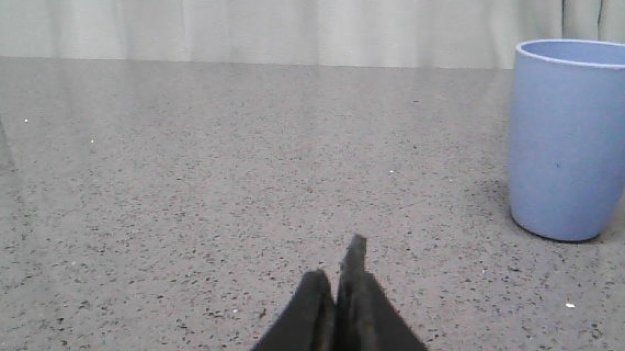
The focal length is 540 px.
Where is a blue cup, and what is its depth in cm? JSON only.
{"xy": [586, 94], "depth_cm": 26.9}
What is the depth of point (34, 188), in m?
0.37
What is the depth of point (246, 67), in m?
0.75
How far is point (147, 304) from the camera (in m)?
0.26
